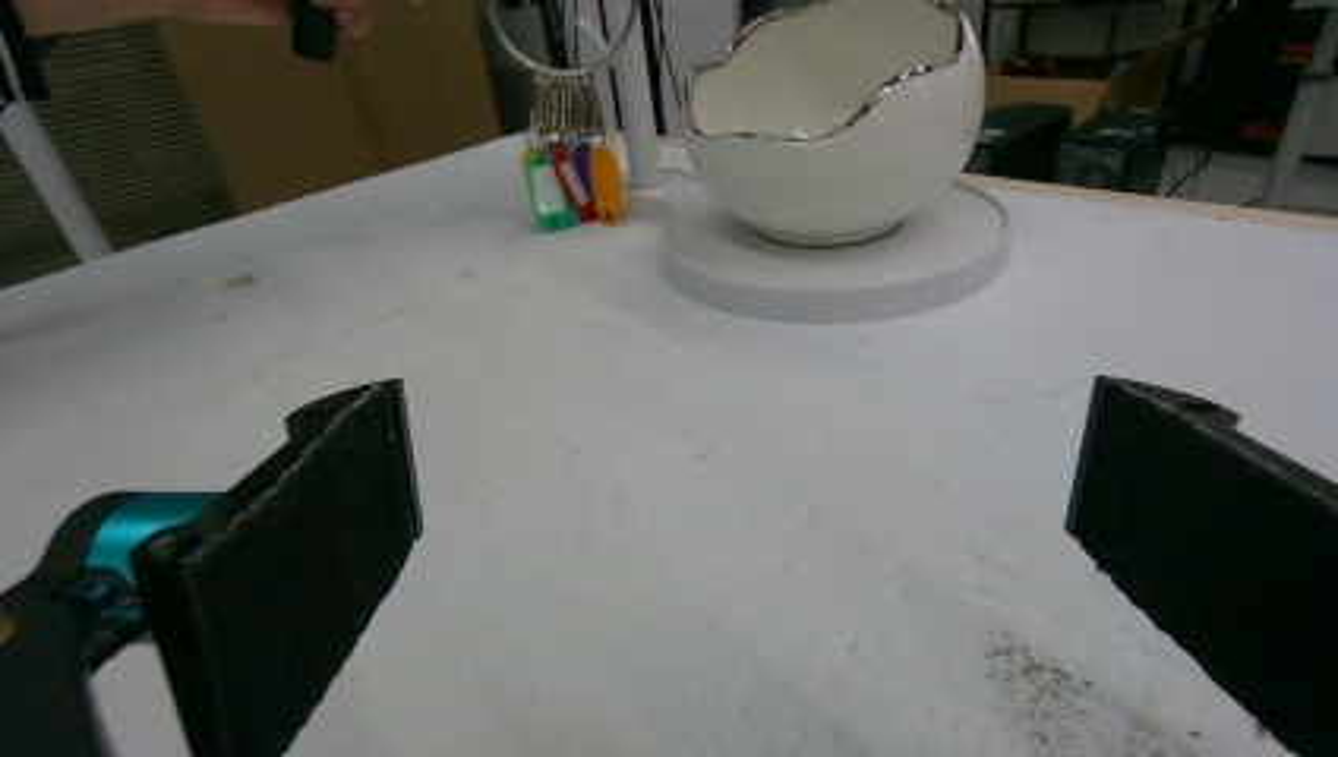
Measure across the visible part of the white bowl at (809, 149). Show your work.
True span ≈ 12.5 cm
Edges: (689, 123), (979, 123)
Span in the image = 979 − 689 = 290 px
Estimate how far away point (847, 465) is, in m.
0.21
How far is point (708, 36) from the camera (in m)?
2.27
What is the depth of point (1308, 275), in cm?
26.5
